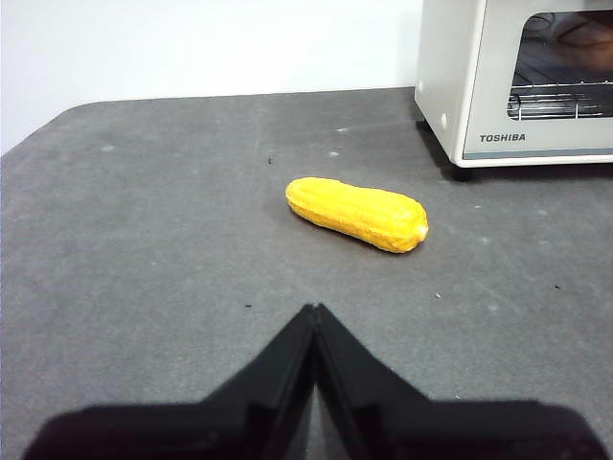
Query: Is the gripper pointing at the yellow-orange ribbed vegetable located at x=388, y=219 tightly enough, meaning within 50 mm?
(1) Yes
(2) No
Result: 2
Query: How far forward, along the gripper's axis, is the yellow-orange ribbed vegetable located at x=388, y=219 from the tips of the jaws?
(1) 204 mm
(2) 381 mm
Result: 1
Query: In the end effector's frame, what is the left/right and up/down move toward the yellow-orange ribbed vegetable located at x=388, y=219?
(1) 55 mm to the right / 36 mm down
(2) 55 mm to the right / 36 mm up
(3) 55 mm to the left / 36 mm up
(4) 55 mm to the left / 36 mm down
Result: 1
